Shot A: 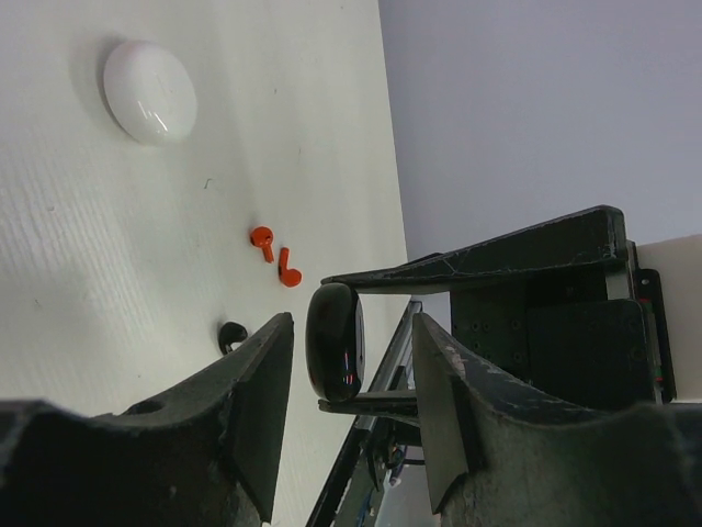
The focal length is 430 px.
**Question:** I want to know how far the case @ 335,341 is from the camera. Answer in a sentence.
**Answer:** The case @ 335,341 sits about 15.9cm away.

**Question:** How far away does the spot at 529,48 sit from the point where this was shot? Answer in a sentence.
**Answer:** It's 66.9cm away.

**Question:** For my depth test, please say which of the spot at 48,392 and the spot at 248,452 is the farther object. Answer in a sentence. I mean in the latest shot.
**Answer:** The spot at 48,392, it's more distant.

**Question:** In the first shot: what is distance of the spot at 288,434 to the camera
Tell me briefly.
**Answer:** Approximately 35.0cm.

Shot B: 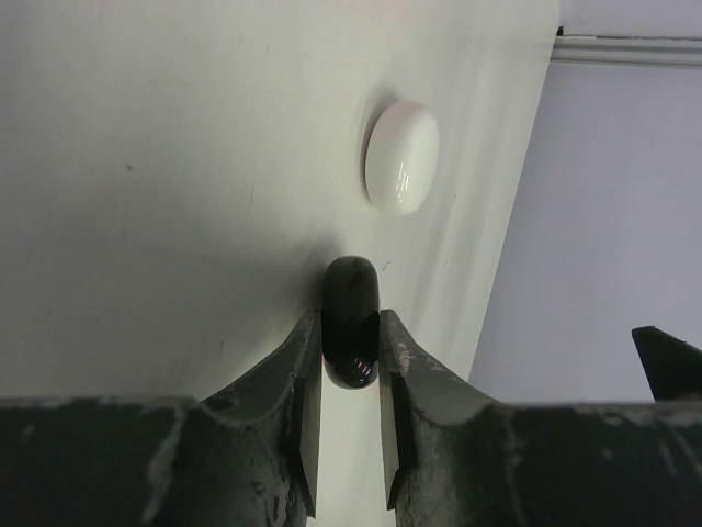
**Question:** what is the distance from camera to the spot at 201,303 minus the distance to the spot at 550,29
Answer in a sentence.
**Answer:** My estimate is -48.7cm.

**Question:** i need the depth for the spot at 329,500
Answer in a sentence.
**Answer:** The depth is 23.7cm.

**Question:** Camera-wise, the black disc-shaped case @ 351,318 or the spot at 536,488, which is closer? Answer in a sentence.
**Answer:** The spot at 536,488 is the nearer one.

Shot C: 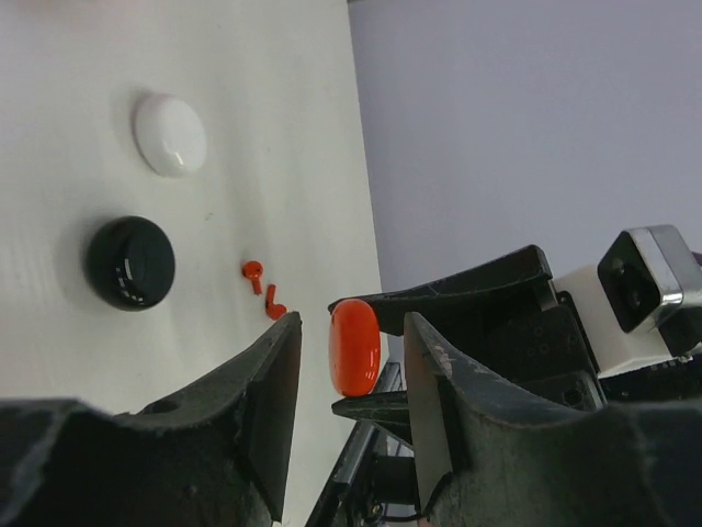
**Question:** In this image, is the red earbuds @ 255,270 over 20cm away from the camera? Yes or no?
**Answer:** yes

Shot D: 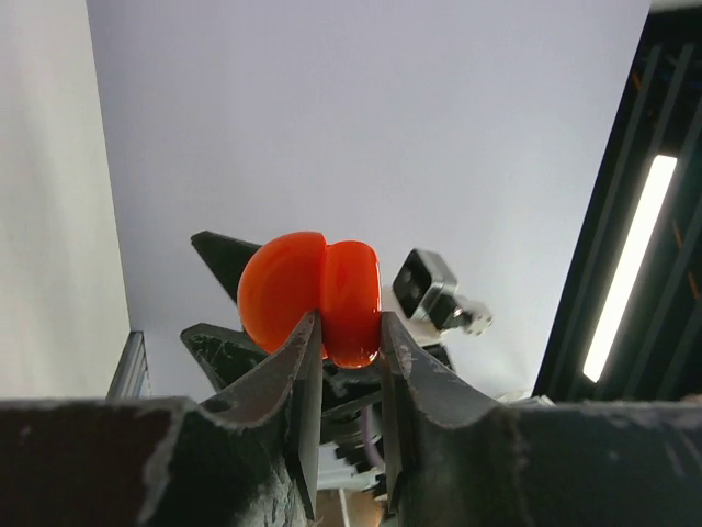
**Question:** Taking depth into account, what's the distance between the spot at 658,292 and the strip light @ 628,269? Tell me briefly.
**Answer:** 18.1cm

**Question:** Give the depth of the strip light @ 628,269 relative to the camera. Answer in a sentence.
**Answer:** The camera is 211.0cm from the strip light @ 628,269.

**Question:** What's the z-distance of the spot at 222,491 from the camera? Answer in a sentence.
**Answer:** It's 4.5cm away.

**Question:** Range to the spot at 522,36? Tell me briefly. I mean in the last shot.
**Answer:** About 73.3cm.

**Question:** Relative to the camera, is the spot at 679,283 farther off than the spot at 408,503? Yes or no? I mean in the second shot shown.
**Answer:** yes

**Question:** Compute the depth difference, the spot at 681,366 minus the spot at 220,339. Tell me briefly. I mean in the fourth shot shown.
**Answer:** 172.8cm farther.

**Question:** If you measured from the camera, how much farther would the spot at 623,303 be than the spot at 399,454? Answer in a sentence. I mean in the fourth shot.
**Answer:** It's 199.1cm farther away.

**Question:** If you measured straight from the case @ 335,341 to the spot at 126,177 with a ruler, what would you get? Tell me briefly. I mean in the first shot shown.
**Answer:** roughly 13.5cm

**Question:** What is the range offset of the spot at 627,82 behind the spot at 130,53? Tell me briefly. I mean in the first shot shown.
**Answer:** Approximately 45.4cm.

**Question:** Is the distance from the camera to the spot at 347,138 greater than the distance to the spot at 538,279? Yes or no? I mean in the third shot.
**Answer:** yes

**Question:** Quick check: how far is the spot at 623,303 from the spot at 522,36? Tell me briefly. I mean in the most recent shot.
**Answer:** Estimated: 179.9cm.

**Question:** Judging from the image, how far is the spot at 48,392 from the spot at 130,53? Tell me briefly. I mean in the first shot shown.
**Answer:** Close to 15.0cm.

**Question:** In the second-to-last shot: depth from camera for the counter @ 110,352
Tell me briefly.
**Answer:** Roughly 21.3cm.

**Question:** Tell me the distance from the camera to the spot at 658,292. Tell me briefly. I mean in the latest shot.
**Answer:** Roughly 208.8cm.

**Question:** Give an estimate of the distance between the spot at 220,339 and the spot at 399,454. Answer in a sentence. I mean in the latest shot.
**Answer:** It's about 14.5cm.

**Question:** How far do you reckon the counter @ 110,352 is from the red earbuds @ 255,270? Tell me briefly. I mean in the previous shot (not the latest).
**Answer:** About 14.1cm apart.

